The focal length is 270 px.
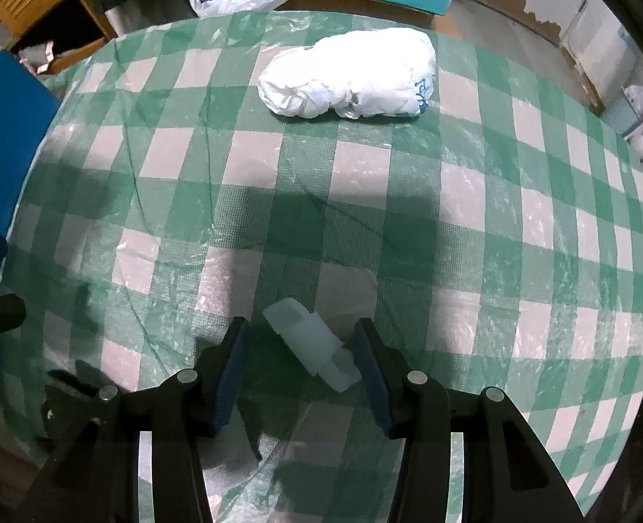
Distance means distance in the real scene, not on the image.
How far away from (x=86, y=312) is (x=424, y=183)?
0.210 meters

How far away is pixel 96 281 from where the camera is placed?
0.121 metres

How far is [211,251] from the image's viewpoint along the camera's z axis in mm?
130

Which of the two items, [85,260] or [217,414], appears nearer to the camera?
[217,414]

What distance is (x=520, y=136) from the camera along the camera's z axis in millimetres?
134

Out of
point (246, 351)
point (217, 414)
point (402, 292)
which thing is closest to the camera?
point (217, 414)

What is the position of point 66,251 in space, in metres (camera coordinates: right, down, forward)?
(-0.165, -0.006, 0.120)

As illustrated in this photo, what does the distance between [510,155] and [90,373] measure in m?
0.296

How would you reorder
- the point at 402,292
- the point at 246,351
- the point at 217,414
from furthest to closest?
the point at 402,292 → the point at 246,351 → the point at 217,414

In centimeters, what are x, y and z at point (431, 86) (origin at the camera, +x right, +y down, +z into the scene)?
(6.1, -9.3, 11.6)

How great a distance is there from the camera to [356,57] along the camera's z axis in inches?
4.10

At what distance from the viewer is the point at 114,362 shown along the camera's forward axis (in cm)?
11.6

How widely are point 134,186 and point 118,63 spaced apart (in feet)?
0.445

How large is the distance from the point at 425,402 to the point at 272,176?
12.2cm

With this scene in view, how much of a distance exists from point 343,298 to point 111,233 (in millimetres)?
138

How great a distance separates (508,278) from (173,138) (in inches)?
8.39

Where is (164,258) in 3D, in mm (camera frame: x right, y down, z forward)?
(-83, -1, 128)

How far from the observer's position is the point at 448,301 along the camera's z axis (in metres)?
0.128

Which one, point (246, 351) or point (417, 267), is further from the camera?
point (417, 267)

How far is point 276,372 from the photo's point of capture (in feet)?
0.399

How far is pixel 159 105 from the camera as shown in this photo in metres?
0.137

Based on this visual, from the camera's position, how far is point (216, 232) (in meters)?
0.131

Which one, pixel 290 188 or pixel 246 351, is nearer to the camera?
pixel 246 351
